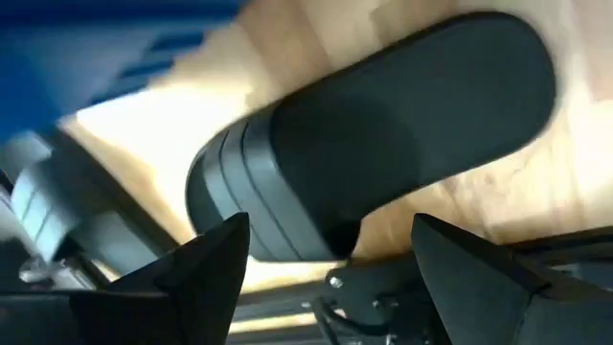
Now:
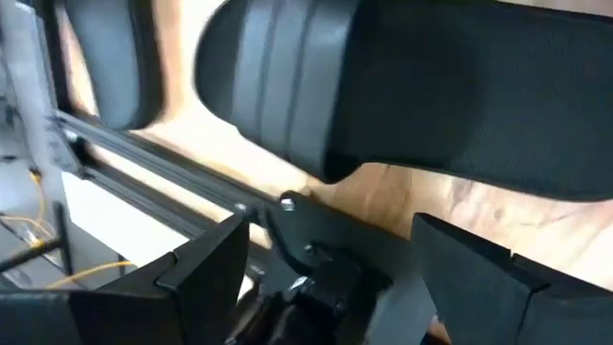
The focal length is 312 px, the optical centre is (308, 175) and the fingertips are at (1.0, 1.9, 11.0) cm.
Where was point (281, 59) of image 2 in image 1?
[247, 198]
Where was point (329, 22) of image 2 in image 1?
[257, 156]
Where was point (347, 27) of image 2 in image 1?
[270, 151]
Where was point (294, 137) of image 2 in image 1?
[296, 244]
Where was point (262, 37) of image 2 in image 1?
[225, 188]
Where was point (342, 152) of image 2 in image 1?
[338, 222]
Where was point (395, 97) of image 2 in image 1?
[343, 162]
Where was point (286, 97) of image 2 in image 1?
[272, 223]
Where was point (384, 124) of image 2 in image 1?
[352, 185]
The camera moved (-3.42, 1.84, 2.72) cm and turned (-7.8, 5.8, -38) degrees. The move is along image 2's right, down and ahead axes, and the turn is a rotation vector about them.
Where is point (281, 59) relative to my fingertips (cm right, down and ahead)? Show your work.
In image 1: (247, 198)
Lens distortion: small
Corrected for the turn = (247, 198) rotated by (7.8, -5.8, 38) degrees = (228, 104)
Shift in x = 228 - 281 = -53 px
Pixels from centre = 228 - 308 = -80 px
Depth = (focal length × move right - pixels from centre × move ahead) / shift = (312 × (-3.42) - (-80) × 2.72) / (-53) = (-1067.04 - (-217.6)) / (-53) = -849.44 / (-53) = 16.0 cm
Right of the camera = (x - centre x) × depth / focal length = (281 - 308) × 16.0 / 312 = -1.4 cm
Down from the camera = (y - centre y) × depth / focal length = (59 - 175) × 16.0 / 312 = -5.9 cm
From the fingertips = (right, down, depth) - fingertips = (-1.4, -5.9, 16.0) - (1.0, 1.9, 11.0) = (-2.4, -7.8, 5.0) cm
If I closed now, would that point be between the fingertips? no
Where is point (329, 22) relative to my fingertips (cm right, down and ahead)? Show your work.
In image 1: (257, 156)
Lens distortion: small
Corrected for the turn = (257, 156) rotated by (7.8, -5.8, 38) degrees = (262, 76)
Shift in x = 262 - 329 = -67 px
Pixels from centre = 262 - 308 = -46 px
Depth = (focal length × move right - pixels from centre × move ahead) / shift = (312 × (-3.42) - (-46) × 2.72) / (-67) = (-1067.04 - (-125.12)) / (-67) = -941.92 / (-67) = 14.1 cm
Right of the camera = (x - centre x) × depth / focal length = (329 - 308) × 14.1 / 312 = 0.9 cm
Down from the camera = (y - centre y) × depth / focal length = (22 - 175) × 14.1 / 312 = -6.9 cm
From the fingertips = (right, down, depth) - fingertips = (0.9, -6.9, 14.1) - (1.0, 1.9, 11.0) = (-0.1, -8.8, 3.1) cm
If I closed now, would that point be between the fingertips? no
